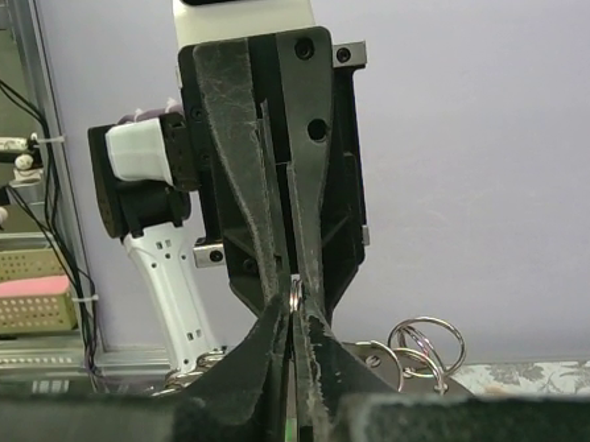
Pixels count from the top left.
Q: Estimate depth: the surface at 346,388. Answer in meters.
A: 0.08 meters.
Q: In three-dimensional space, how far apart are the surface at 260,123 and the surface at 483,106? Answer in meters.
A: 0.65 meters.
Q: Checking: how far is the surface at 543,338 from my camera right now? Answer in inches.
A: 35 inches.
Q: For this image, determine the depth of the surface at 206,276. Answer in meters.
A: 0.86 meters.
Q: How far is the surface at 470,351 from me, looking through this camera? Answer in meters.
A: 0.90 meters.
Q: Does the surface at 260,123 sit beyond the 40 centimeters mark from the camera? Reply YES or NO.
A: NO.
